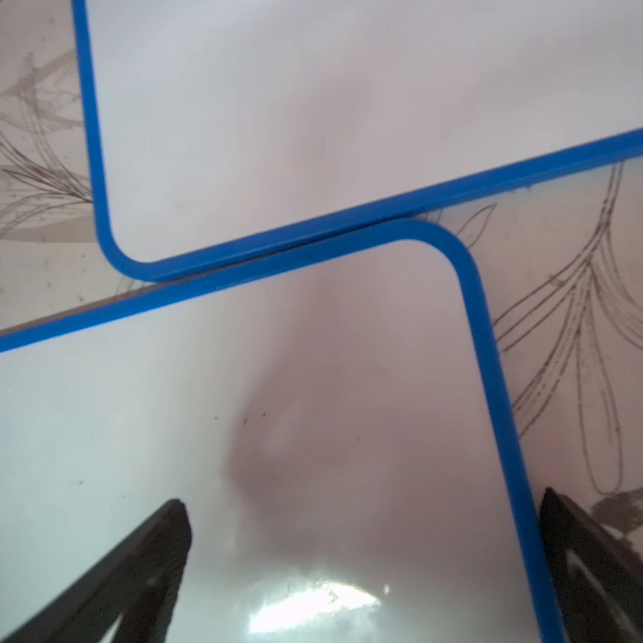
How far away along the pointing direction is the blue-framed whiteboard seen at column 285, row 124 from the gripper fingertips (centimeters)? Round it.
Around 7 centimetres.
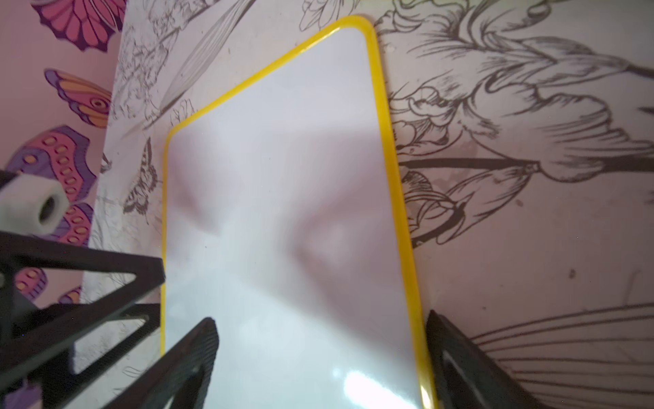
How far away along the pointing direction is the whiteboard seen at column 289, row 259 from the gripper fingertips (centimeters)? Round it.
Around 5 centimetres.
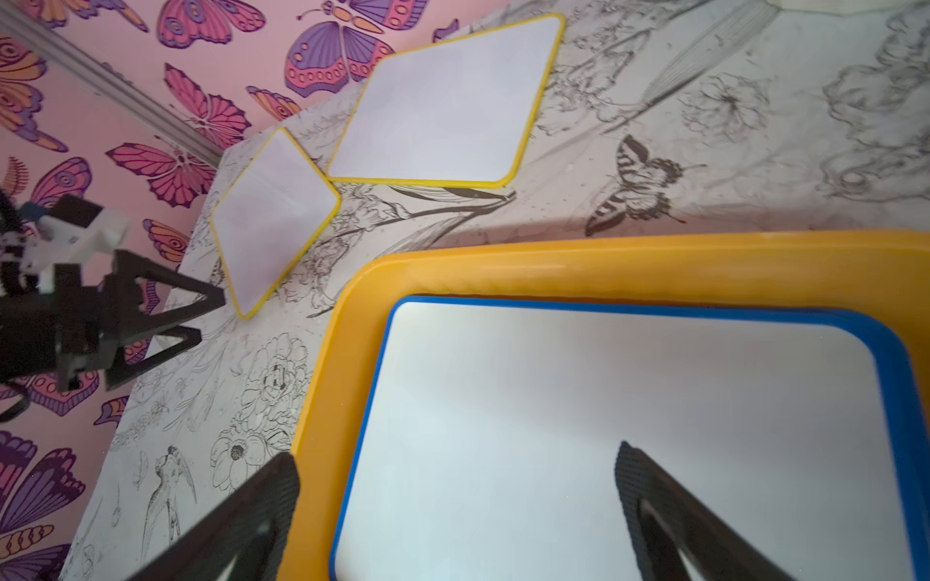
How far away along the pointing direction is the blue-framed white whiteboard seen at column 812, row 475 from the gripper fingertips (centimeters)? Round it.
Around 5 centimetres.
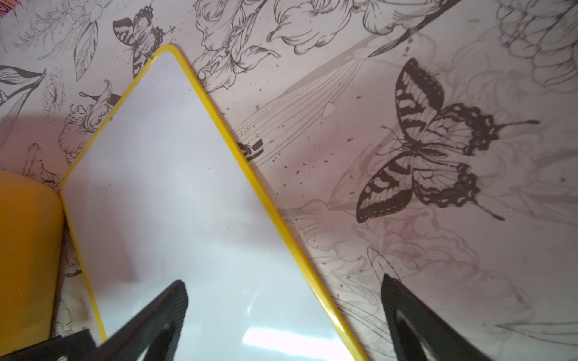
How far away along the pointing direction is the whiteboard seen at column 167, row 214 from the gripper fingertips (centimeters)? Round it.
Around 8 centimetres.
